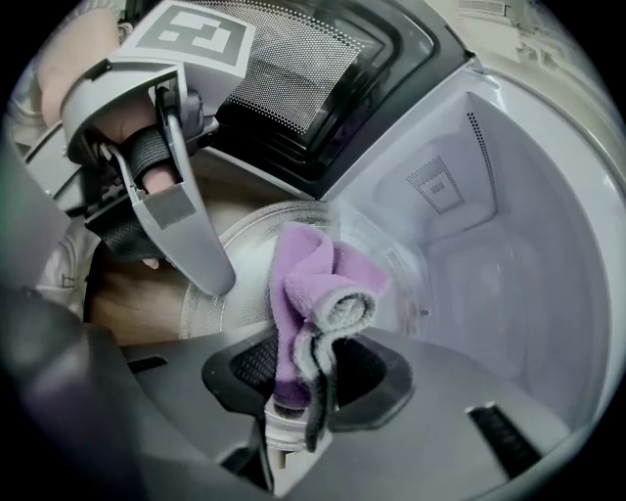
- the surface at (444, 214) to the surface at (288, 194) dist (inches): 11.4
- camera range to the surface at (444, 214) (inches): 8.9
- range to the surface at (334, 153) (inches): 5.7
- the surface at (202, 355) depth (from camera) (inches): 1.9
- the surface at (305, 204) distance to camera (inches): 6.0
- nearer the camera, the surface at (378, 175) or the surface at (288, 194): surface at (378, 175)
